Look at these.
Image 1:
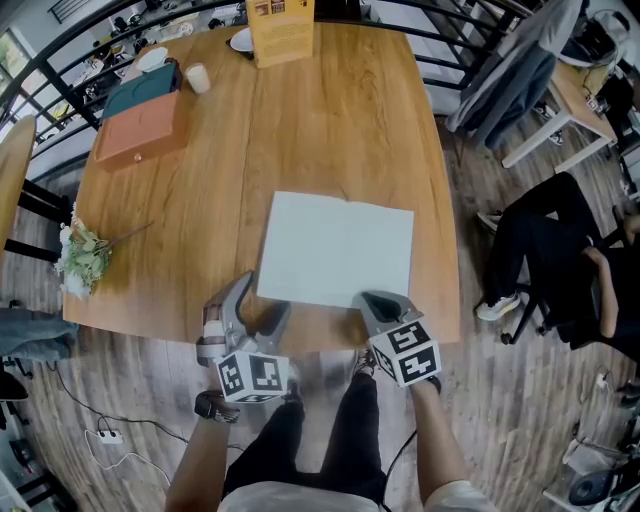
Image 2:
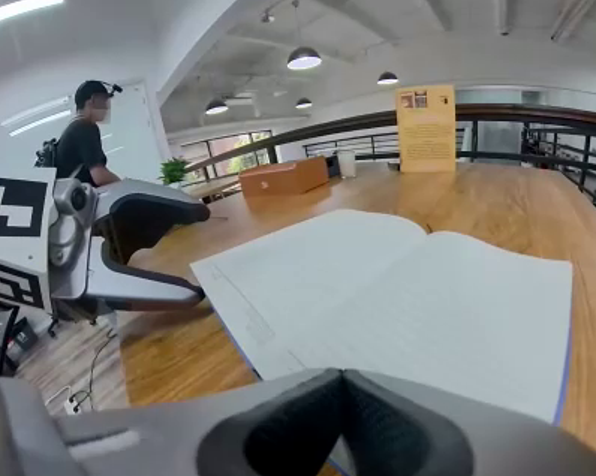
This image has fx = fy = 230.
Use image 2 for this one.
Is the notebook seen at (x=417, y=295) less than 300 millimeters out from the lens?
yes

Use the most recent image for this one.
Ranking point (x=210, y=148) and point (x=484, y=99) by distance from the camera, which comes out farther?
point (x=210, y=148)

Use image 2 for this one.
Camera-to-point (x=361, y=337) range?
129 millimeters

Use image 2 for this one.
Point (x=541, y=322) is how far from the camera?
86 millimeters

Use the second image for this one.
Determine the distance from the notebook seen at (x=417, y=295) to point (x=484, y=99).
6931 millimeters

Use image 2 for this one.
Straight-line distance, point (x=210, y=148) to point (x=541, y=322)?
7175 millimeters

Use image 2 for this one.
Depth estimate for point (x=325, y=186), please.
619 millimeters

